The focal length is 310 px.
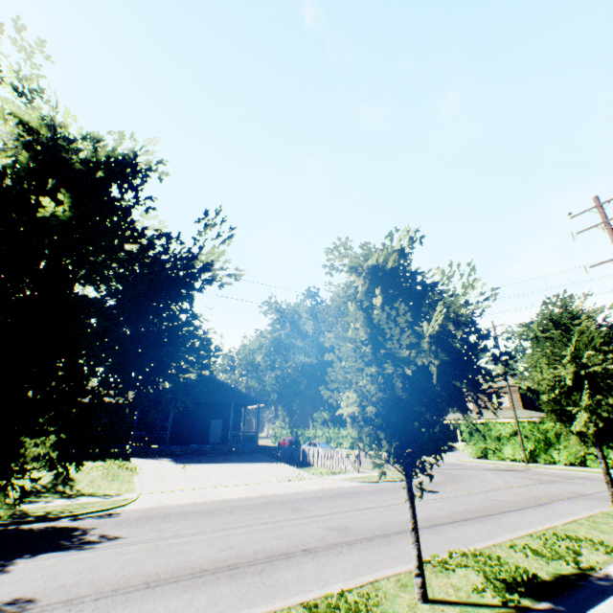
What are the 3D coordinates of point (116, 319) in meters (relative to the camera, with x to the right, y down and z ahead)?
(-2.18, 0.15, 3.51)

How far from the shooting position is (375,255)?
6.98 metres

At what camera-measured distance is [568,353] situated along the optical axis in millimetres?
9328

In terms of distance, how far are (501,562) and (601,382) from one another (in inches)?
244

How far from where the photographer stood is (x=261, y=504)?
12.0 meters

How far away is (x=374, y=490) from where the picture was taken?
14.6m

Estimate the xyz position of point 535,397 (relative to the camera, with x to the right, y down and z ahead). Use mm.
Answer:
(30031, 11849, 40125)

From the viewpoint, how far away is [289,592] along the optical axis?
5551mm

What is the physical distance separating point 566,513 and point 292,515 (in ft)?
31.1

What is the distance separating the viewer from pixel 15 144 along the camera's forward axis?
144 inches

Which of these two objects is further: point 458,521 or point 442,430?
point 458,521

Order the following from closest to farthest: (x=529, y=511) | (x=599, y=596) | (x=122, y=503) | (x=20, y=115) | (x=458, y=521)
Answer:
1. (x=20, y=115)
2. (x=599, y=596)
3. (x=458, y=521)
4. (x=529, y=511)
5. (x=122, y=503)

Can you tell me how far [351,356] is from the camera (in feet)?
21.7

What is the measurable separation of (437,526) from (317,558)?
4.46 m

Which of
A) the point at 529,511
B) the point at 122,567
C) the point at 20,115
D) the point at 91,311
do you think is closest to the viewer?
the point at 91,311

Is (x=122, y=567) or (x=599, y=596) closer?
(x=599, y=596)

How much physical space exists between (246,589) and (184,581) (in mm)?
1296

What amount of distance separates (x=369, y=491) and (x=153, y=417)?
45.9ft

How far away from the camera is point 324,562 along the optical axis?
267 inches

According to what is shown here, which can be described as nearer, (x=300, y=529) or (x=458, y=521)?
(x=300, y=529)

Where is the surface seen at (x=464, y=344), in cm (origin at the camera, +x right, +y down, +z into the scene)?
(305, 73, 594)

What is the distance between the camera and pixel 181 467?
65.4 feet

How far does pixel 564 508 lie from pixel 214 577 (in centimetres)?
1274
